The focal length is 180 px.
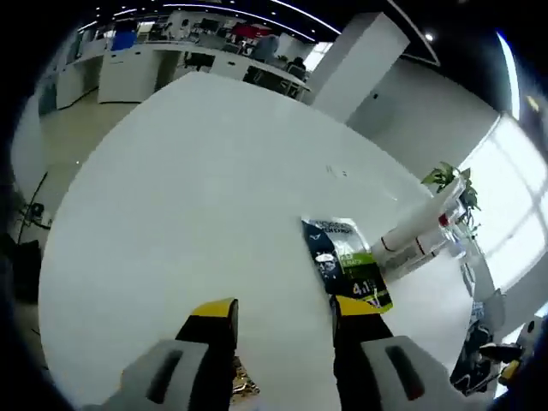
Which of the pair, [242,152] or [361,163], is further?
[361,163]

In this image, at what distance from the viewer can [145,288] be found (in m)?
0.112

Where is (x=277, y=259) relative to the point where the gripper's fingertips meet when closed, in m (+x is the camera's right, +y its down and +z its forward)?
(-0.002, -0.004, 0.067)

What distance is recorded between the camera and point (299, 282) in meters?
0.184

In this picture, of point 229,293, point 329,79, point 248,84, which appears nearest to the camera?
point 229,293

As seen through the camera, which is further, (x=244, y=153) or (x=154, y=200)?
(x=244, y=153)

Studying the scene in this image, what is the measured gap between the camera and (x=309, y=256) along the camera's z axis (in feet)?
0.696

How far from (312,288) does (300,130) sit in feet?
1.409

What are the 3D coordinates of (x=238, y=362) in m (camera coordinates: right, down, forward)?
(-0.036, 0.119, 0.109)

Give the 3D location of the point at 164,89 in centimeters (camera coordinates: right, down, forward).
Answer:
(-32.6, -35.4, 32.8)

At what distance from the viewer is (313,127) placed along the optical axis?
1.823ft

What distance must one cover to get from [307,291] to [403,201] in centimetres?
57.6

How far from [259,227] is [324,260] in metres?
0.088

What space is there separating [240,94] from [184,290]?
586mm

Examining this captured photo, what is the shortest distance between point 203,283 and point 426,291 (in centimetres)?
44.2

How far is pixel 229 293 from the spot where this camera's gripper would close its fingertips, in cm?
5.3

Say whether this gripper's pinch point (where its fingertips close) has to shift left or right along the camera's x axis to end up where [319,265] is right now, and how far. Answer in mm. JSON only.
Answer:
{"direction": "right", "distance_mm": 47}

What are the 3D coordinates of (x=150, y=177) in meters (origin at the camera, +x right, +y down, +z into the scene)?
(-0.161, -0.048, 0.174)

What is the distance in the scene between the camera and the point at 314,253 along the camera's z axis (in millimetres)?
211

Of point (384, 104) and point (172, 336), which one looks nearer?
point (172, 336)

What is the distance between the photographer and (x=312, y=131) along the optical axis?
51.8 centimetres

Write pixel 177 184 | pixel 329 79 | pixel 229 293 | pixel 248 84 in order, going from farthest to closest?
1. pixel 329 79
2. pixel 248 84
3. pixel 177 184
4. pixel 229 293

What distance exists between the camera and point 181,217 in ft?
0.553

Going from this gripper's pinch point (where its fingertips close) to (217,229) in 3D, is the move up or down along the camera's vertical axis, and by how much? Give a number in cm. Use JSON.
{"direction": "up", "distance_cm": 3.8}

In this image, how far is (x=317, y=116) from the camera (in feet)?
2.348

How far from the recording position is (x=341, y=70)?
1.723 metres

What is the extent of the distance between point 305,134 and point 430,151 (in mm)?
2447
